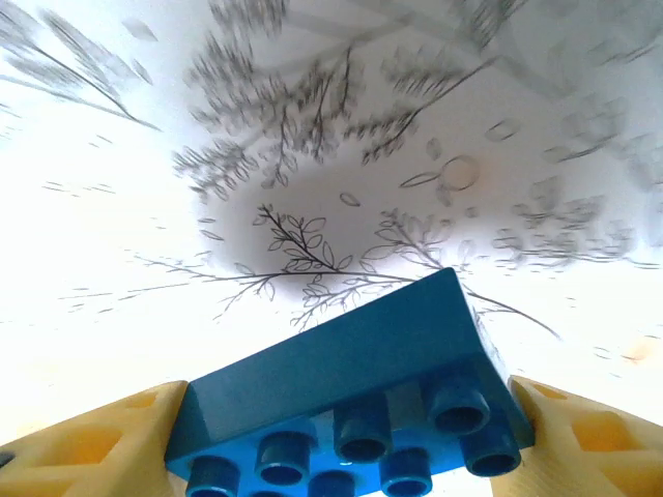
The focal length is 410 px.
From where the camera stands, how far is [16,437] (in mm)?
149

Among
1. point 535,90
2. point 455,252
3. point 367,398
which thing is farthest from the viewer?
point 455,252

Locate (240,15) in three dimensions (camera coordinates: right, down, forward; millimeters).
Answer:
(-19, -47, 82)

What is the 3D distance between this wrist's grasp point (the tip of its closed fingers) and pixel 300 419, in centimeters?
2.4

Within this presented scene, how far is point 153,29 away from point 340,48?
0.039m

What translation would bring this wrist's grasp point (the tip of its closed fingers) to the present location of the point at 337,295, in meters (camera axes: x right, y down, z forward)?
(0.000, -0.022, 0.026)

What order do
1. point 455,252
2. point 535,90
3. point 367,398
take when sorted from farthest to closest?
point 455,252 → point 535,90 → point 367,398

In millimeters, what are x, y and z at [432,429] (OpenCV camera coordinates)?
(17, 32, 72)

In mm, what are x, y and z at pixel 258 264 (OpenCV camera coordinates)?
(-21, 5, 113)

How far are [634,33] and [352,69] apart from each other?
0.060 m

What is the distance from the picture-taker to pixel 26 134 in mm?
92

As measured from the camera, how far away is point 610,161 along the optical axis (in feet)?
0.328

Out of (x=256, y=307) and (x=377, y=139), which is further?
(x=256, y=307)

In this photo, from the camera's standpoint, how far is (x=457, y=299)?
0.250 feet

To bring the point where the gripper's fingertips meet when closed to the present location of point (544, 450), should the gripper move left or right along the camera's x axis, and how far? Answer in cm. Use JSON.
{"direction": "right", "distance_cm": 3.5}

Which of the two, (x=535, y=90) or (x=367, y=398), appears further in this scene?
(x=535, y=90)

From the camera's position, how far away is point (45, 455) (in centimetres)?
6.6

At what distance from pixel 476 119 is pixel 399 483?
80 millimetres

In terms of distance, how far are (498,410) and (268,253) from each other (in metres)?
0.067

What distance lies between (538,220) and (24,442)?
0.121 meters

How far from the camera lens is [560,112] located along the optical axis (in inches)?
3.68

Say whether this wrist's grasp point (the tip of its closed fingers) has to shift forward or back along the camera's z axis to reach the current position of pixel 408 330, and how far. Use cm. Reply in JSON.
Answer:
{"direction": "back", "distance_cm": 1.8}

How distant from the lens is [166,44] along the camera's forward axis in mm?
84

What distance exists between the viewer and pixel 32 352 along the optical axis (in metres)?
0.127

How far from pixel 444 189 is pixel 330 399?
0.060m

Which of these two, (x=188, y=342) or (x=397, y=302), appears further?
(x=188, y=342)

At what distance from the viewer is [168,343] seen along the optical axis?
0.127m
